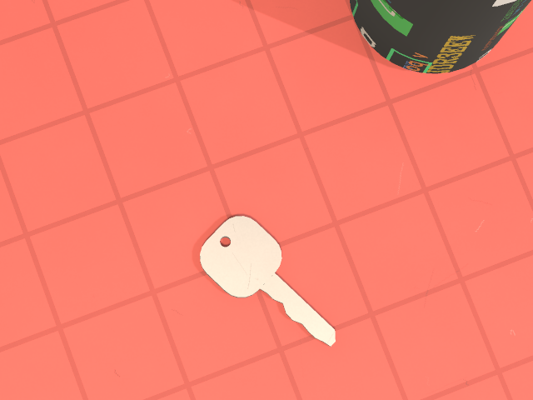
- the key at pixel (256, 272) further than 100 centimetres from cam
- no
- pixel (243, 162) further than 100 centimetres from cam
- no
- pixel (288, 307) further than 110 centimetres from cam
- no
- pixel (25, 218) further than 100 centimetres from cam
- no
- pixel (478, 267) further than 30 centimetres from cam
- yes
